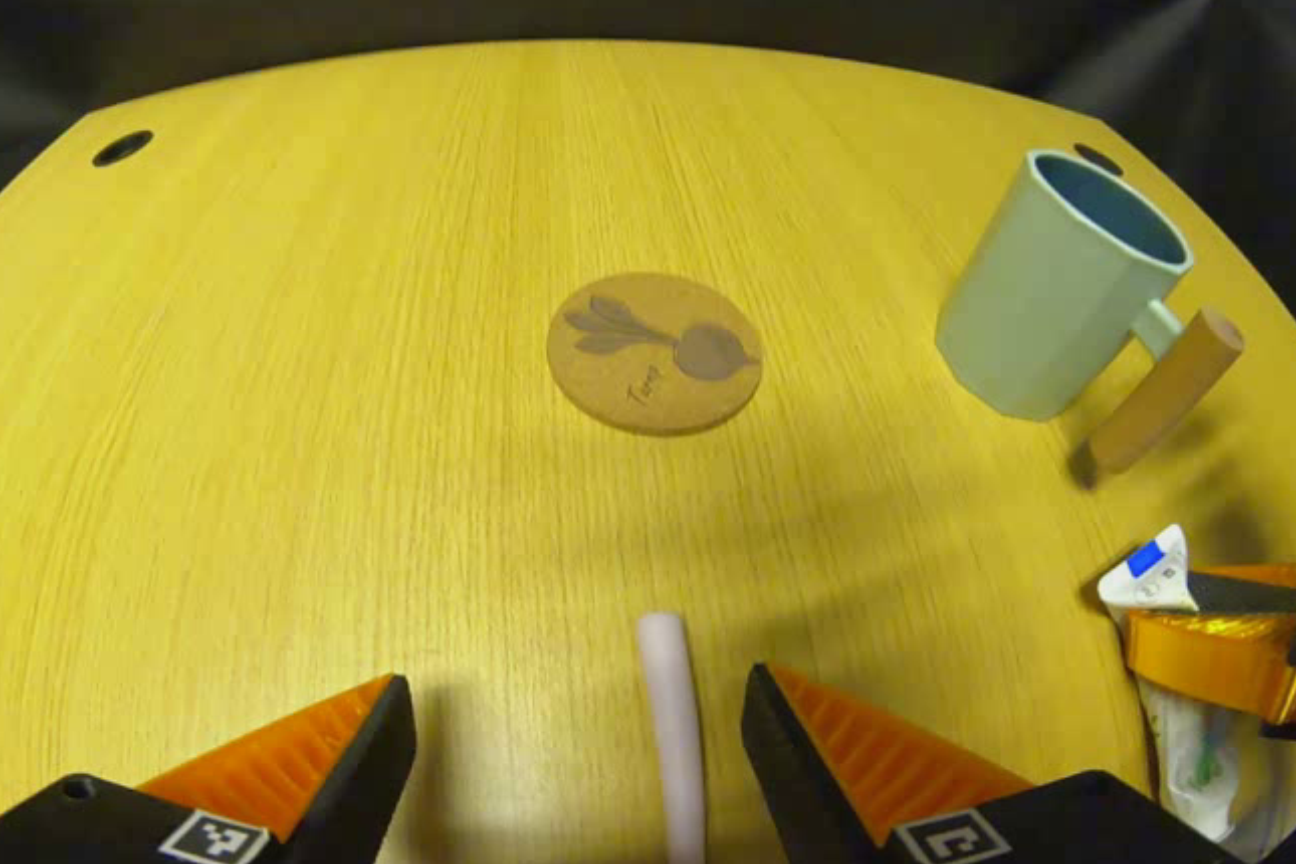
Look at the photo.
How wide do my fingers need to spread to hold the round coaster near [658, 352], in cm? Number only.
8.0
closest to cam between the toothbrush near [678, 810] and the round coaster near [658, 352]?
toothbrush
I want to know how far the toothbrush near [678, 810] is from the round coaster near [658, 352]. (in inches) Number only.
6.7
